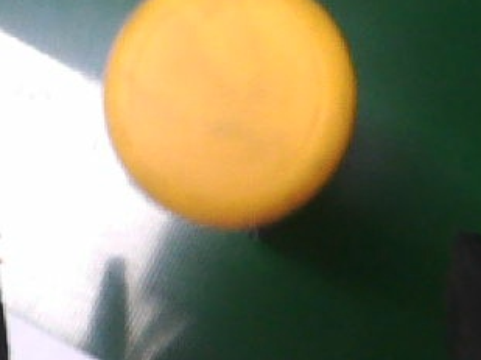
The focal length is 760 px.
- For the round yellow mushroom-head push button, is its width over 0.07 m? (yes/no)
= No
